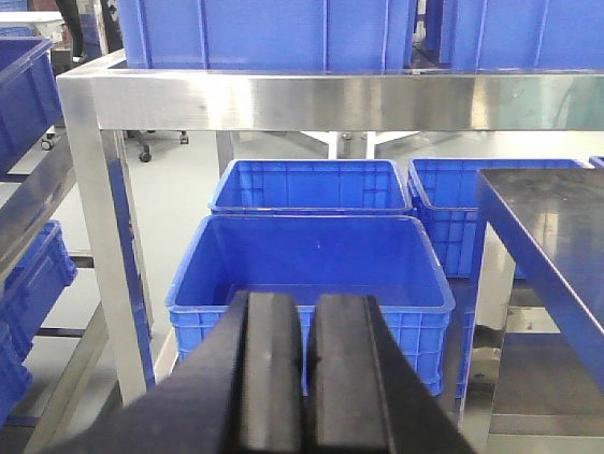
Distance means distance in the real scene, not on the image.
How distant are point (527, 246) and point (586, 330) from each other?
0.11m

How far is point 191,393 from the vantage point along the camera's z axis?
7.8cm

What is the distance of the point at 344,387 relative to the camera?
8.4 centimetres

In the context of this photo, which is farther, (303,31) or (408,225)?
(408,225)

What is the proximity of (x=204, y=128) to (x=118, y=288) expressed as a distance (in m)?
0.23

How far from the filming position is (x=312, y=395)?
0.09 meters

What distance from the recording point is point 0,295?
3.449 ft

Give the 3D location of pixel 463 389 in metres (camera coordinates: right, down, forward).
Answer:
(0.206, 0.208, 0.697)

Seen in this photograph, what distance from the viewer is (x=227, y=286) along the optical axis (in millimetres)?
1052

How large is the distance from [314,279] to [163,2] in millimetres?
630

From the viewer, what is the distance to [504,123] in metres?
0.56

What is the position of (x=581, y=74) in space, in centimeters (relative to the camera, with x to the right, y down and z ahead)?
(27.9, -15.2, 54.1)

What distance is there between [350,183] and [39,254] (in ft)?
2.39

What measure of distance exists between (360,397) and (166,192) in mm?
2314

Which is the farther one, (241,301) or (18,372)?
(18,372)

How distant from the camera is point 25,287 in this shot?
110.0 cm

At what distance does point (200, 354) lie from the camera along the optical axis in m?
0.09

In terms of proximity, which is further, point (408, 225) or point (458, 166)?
point (458, 166)

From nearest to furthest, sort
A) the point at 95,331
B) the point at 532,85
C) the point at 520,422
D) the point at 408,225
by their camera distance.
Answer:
the point at 532,85, the point at 520,422, the point at 408,225, the point at 95,331

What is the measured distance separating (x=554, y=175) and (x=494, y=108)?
0.315 feet

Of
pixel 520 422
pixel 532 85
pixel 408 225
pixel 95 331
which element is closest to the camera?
pixel 532 85

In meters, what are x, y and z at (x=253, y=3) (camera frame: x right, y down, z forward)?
(-0.052, -0.238, 0.564)

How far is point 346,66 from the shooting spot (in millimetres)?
584
